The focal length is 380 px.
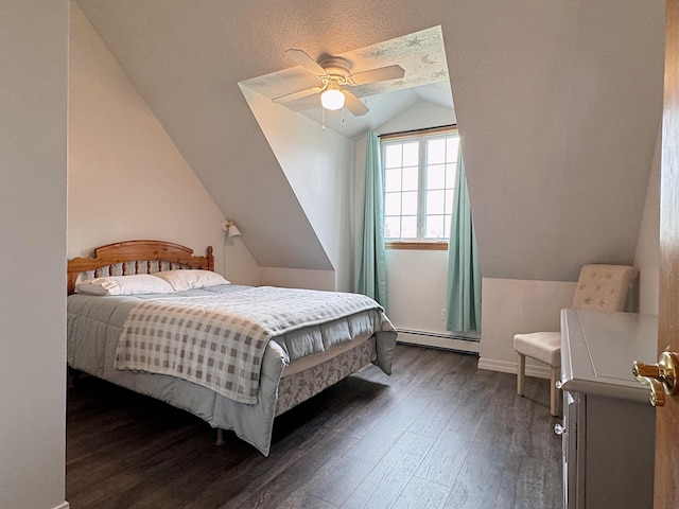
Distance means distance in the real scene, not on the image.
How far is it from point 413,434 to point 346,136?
3485 mm

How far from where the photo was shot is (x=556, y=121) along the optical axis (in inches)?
97.7

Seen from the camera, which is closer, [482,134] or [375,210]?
[482,134]

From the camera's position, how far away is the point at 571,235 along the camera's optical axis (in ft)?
10.1

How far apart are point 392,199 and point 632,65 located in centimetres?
278

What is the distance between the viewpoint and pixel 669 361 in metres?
0.63

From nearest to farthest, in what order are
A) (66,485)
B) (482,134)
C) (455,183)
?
(66,485), (482,134), (455,183)

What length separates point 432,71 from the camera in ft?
9.37

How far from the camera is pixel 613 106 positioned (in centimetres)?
230

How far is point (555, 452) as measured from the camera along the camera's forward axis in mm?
2150

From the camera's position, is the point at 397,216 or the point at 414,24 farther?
the point at 397,216

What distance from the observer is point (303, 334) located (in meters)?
2.36

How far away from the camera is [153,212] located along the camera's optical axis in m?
3.84

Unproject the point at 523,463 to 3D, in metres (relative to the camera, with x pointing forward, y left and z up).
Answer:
(2.04, -0.98, -1.12)

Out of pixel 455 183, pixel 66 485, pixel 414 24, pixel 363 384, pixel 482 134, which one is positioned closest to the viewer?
pixel 66 485

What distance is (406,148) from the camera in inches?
180

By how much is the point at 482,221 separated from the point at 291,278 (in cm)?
258

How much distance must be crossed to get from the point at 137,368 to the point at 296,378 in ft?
3.35

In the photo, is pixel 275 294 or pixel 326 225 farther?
pixel 326 225

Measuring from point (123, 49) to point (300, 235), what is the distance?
2.37 m

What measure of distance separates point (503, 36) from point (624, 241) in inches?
75.2

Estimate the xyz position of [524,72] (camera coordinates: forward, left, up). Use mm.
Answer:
(2307, -1119, 1100)

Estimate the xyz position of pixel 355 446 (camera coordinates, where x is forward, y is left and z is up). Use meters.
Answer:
(2.20, -0.09, -1.11)
